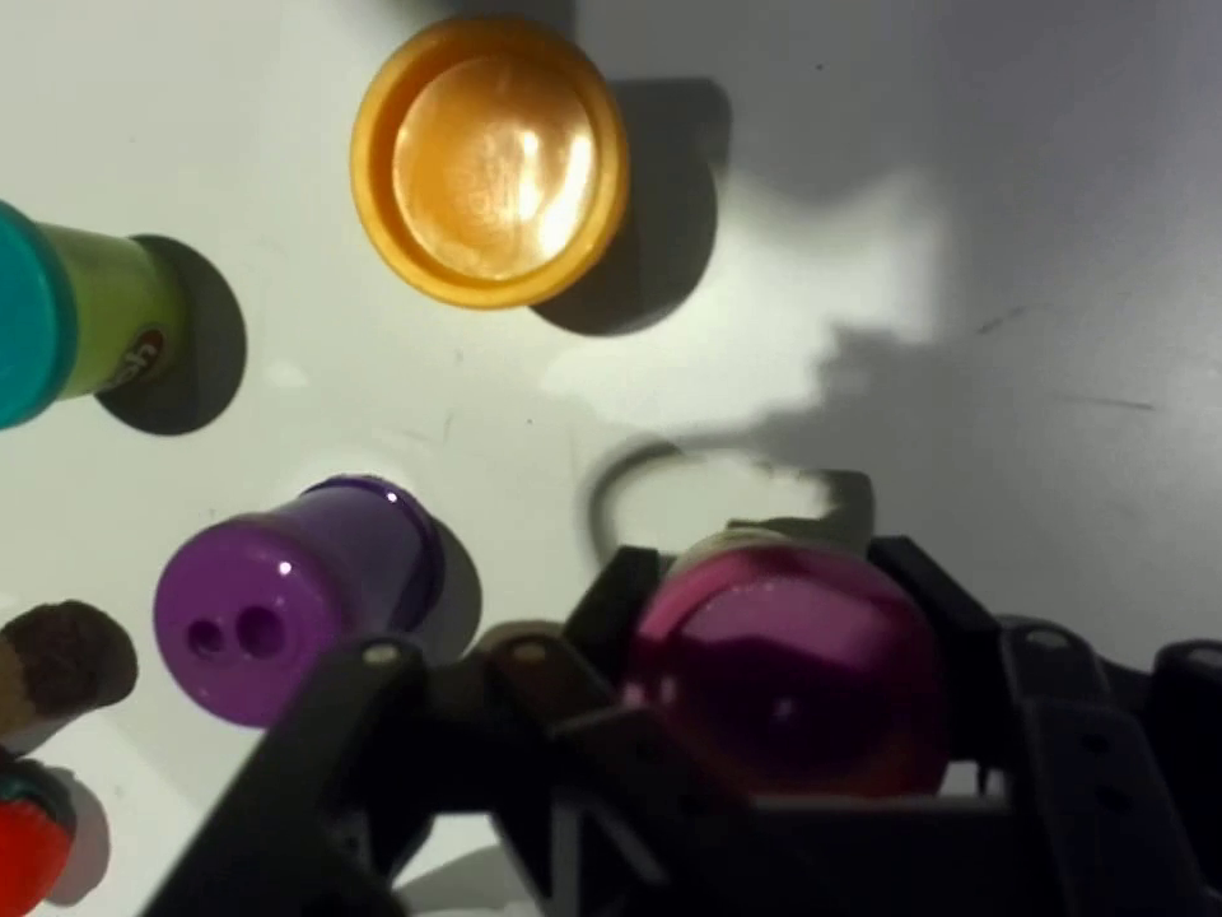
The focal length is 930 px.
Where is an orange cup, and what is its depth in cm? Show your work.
Position in the image: (486, 154)
Edges: (350, 164), (626, 164)
Apparent size = 626 - 350 = 276 px
Actual size ≈ 5.0 cm
Depth = focal length · actual size / apparent size = 930 · 5.0 / 276 = 16.8 cm
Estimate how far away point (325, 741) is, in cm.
10.2
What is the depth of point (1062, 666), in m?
0.120
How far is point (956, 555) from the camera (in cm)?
21.3
